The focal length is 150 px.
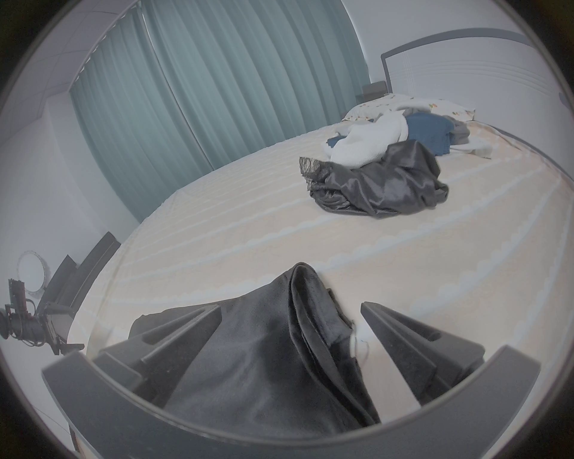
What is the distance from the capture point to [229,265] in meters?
0.220

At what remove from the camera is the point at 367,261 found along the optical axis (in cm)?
14.9

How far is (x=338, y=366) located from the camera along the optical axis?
0.087 meters

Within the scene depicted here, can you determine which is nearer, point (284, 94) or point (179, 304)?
point (179, 304)

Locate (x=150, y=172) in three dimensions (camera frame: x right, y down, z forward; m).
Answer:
(-1.571, -0.667, 1.359)

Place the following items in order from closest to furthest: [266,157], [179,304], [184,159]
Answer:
1. [179,304]
2. [266,157]
3. [184,159]

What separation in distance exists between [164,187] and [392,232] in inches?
83.43

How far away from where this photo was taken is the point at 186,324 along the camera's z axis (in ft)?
0.200

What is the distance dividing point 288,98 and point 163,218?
4.237 feet

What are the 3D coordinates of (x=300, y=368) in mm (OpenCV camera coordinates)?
(9, 98, 87)

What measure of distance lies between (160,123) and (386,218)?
1923 millimetres

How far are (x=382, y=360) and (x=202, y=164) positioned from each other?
1.772 metres

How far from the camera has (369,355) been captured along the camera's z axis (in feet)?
0.290

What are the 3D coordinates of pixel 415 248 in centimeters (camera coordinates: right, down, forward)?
(13.7, 1.9, 13.5)

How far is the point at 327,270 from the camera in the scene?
0.159 metres

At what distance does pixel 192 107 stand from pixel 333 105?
1269 mm

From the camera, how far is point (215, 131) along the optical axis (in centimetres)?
120.7

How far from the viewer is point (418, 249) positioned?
132 mm

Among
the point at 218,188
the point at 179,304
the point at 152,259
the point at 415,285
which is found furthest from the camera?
the point at 218,188

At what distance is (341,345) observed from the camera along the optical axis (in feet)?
0.324

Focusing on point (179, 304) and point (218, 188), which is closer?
point (179, 304)

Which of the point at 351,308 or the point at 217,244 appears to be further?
the point at 217,244

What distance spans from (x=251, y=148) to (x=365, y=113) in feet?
3.329
